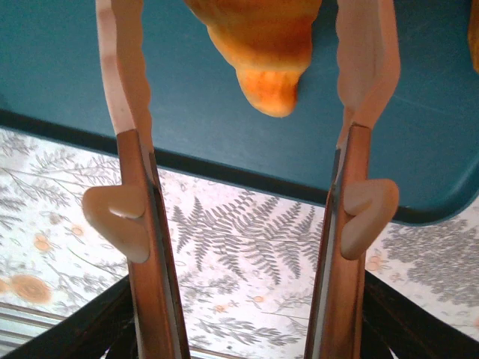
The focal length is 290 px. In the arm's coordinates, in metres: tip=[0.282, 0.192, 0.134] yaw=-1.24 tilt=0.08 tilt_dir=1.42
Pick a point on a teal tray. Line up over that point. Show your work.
Teal tray: pixel (210, 134)
Where the gripper would land: (256, 155)
Error right in the picture ≈ -0.032 m
Error up in the picture ≈ 0.015 m
Picture right, in the arm's axes = (cos(yaw), sin(yaw)) = (cos(-1.24), sin(-1.24)) = (0.325, -0.946)
Picture up, in the arm's axes = (-sin(yaw), cos(yaw)) = (0.946, 0.325)
Move = error right × picture right + error up × picture up = -0.032 × (0.325, -0.946) + 0.015 × (0.946, 0.325) = (0.004, 0.035) m
New position = tip + move = (0.282, 0.192) + (0.004, 0.035) = (0.286, 0.227) m
Distance to move = √(0.004² + 0.035²) = 0.035 m
Already lined up (within 0.02 m)? 0.035 ≥ 0.02, so no
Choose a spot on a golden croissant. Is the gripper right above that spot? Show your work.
Golden croissant: pixel (262, 37)
Where the gripper would land: (256, 155)
Error right in the picture ≈ 0.003 m
Error up in the picture ≈ 0.074 m
Picture right, in the arm's axes = (cos(yaw), sin(yaw)) = (cos(-1.24), sin(-1.24)) = (0.325, -0.946)
Picture up, in the arm's axes = (-sin(yaw), cos(yaw)) = (0.946, 0.325)
Move = error right × picture right + error up × picture up = 0.003 × (0.325, -0.946) + 0.074 × (0.946, 0.325) = (0.071, 0.021) m
New position = tip + move = (0.282, 0.192) + (0.071, 0.021) = (0.353, 0.213) m
Distance to move = √(0.071² + 0.021²) = 0.074 m
Lined up (within 0.02 m)? 0.074 ≥ 0.02, so no
